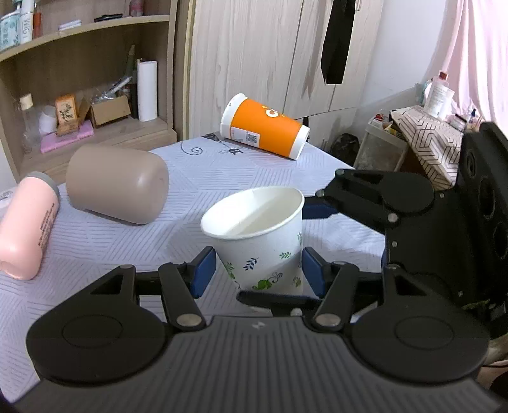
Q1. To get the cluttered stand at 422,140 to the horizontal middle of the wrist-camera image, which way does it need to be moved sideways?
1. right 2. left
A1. 2. left

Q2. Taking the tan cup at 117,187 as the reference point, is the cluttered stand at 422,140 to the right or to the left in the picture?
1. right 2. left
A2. 1. right

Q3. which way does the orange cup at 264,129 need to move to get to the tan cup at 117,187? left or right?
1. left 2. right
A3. 1. left

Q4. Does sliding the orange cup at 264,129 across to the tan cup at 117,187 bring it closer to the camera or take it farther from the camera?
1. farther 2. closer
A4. 2. closer

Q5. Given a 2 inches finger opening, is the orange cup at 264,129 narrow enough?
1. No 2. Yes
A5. 1. No

